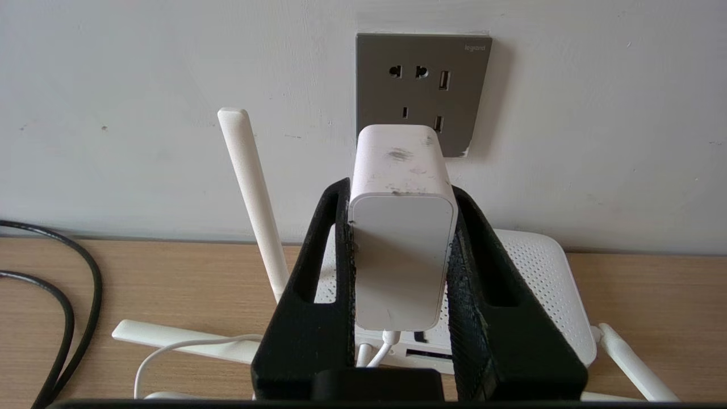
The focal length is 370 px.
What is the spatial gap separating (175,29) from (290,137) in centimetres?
10.0

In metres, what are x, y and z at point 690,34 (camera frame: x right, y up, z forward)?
(0.203, 0.110, 0.227)

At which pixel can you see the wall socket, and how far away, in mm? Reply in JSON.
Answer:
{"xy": [423, 86], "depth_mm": 241}

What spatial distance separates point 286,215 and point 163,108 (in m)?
0.126

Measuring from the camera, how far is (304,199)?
315 mm

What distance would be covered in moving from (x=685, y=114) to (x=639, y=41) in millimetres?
73

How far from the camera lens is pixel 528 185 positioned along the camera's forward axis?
30.0 cm

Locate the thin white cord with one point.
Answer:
[186,343]

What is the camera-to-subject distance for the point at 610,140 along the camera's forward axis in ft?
0.893

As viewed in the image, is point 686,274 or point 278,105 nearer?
point 278,105

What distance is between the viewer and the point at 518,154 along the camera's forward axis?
28.0 cm

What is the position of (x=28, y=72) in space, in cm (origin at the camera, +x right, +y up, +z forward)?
(-24.4, 10.0, 26.4)

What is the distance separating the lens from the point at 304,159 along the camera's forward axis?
29.0 centimetres

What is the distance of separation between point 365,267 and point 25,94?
12.58 inches

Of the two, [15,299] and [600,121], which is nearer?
[600,121]

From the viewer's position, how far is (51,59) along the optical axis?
10.08 inches

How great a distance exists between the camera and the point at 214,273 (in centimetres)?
31.6

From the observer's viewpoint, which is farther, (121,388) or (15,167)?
(15,167)

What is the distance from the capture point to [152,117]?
274mm

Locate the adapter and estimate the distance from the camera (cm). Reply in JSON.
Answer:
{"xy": [401, 228], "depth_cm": 10.4}

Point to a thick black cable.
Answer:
(68, 318)
